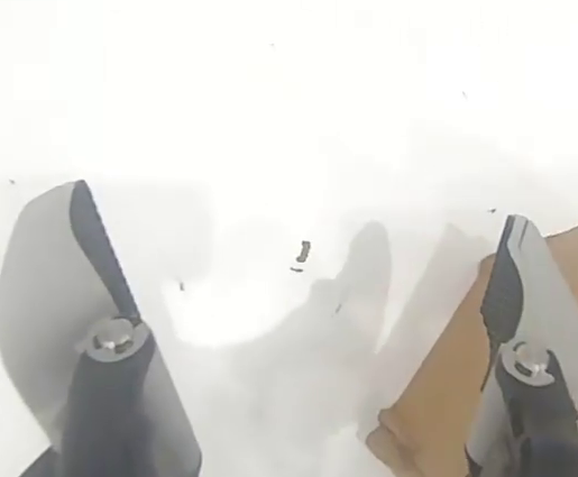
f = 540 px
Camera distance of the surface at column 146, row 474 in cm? 7.4 centimetres
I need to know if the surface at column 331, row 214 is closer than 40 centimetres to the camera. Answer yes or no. Yes
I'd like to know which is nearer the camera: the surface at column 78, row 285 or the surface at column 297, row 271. The surface at column 78, row 285
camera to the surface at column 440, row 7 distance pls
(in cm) 21.1 centimetres
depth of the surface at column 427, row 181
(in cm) 20.5 centimetres
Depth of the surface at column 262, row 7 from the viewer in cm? 20.1 centimetres
